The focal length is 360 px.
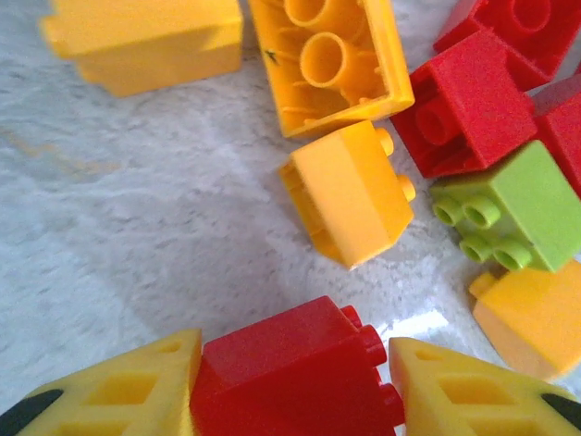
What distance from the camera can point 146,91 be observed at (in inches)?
4.29

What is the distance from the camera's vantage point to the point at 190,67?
0.100 m

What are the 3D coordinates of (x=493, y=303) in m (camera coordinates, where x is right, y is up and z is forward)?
(0.064, -0.027, 0.113)

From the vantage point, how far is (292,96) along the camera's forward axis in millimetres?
103

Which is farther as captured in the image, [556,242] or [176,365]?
[556,242]

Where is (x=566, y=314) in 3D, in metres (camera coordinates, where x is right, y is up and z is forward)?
(0.081, -0.028, 0.104)

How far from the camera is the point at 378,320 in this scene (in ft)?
0.401

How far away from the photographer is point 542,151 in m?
0.095

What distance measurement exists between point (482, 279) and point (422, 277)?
0.020 m

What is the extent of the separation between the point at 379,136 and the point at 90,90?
0.086 m

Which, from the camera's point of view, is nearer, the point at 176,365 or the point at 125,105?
the point at 176,365

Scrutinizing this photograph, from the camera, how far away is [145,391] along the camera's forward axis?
0.071 metres

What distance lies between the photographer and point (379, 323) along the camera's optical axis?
122 mm

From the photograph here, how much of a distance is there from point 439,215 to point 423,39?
0.060m

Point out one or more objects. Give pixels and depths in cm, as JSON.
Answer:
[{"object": "red brick", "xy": [286, 386], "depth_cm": 7.3}, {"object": "table", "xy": [133, 238], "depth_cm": 11.0}, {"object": "upturned orange brick", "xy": [332, 57], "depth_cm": 9.4}, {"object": "green brick", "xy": [513, 210], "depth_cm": 9.4}]

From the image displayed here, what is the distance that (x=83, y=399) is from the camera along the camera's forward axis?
0.202ft

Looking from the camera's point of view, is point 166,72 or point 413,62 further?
point 413,62

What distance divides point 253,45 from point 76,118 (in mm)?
58
